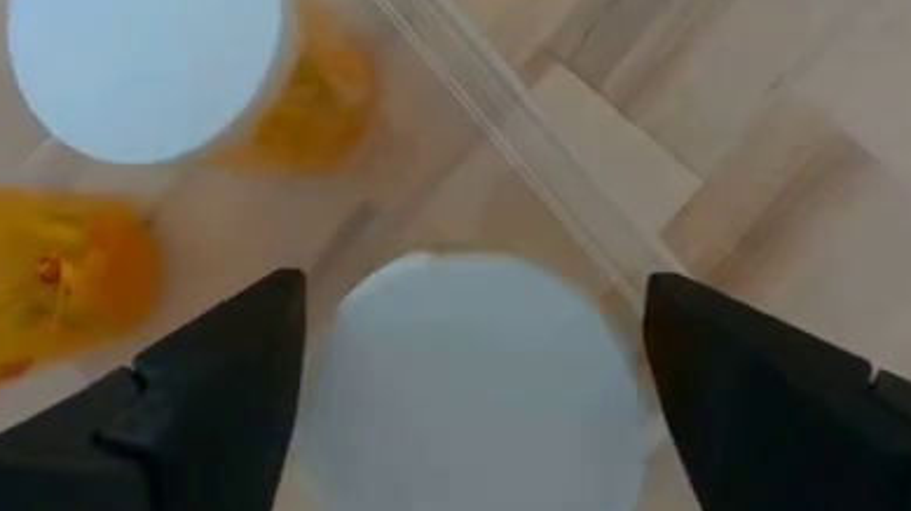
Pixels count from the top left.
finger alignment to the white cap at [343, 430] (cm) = left by 2, down by 0
